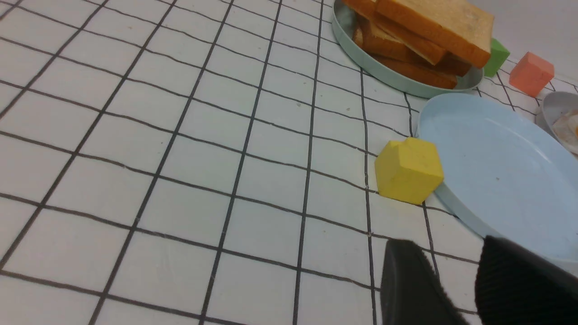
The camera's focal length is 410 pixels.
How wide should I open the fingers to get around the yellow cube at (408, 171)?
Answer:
about 4.7 centimeters
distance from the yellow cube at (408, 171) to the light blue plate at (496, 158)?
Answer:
about 15.1 centimeters
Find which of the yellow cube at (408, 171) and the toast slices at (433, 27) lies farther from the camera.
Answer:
the toast slices
